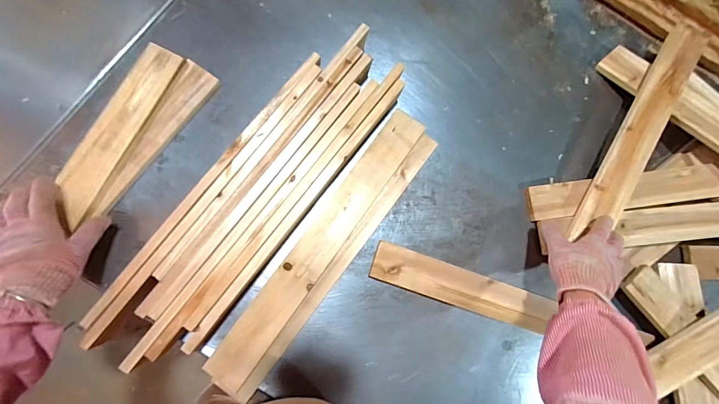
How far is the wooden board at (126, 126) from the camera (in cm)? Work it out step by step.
Edge pixels: (170, 50), (62, 224)
Physical size ~ 29.6 cm
Apparent size = sqrt((170 - 62)**2 + (224 - 50)**2) = 205 px
Focal length ~ 340 px
Distance = focal length * physical size / apparent size = 340 * 29.6 / 205 = 49.1 cm
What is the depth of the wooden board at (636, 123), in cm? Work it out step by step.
Edge pixels: (682, 24), (574, 239)
Physical size ~ 40.6 cm
Apparent size = sqrt((682 - 574)**2 + (239 - 24)**2) = 241 px
Distance = focal length * physical size / apparent size = 340 * 40.6 / 241 = 57.3 cm
